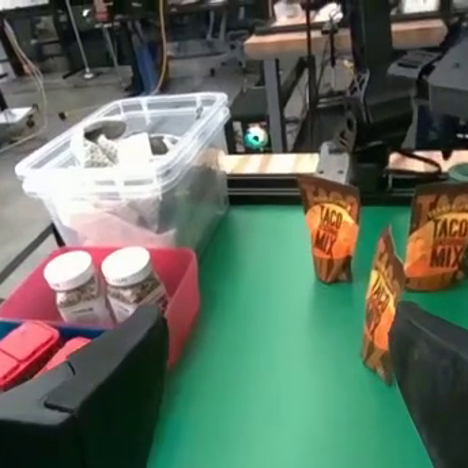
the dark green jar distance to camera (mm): 452
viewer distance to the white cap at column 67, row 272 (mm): 408
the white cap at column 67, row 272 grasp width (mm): 43
